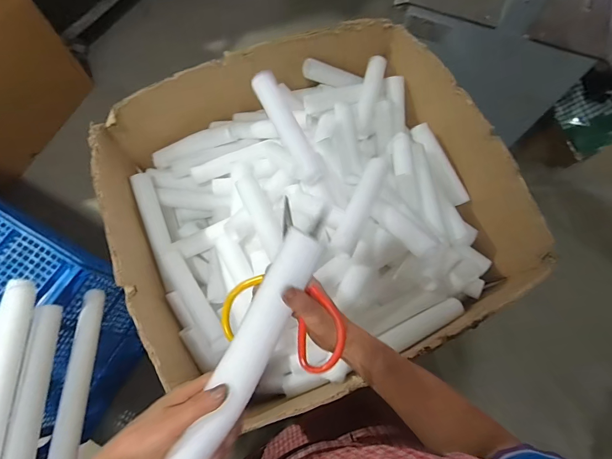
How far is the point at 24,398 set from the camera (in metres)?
0.613

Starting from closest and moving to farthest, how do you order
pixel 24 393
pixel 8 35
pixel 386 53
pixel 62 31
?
pixel 24 393 < pixel 386 53 < pixel 8 35 < pixel 62 31

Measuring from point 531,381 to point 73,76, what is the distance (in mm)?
2436

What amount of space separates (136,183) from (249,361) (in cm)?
61.2

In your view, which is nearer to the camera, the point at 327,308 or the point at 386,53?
the point at 327,308

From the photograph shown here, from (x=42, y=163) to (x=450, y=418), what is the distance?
6.449 feet

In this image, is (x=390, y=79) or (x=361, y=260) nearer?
(x=361, y=260)

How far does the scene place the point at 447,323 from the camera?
0.769 meters

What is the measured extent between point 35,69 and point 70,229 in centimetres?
75.0

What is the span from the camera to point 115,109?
2.351 ft

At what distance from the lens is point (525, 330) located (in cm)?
158.9

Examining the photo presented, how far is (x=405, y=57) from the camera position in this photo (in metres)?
0.845

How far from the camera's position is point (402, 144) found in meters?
0.778

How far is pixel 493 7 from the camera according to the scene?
1.066 meters

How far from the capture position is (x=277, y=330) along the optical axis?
1.229 feet

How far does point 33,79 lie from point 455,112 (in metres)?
1.728

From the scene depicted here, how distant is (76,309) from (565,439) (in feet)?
5.946

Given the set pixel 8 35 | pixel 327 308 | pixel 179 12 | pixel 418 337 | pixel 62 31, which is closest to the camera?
pixel 327 308

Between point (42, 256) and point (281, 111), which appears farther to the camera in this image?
point (42, 256)

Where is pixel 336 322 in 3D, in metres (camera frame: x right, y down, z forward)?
(0.034, 0.105, 0.397)

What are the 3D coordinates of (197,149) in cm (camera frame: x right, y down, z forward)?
(-26.8, -19.8, 86.5)

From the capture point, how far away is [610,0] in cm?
104.7

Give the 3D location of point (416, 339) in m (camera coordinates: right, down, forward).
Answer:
(0.255, 0.252, 0.807)
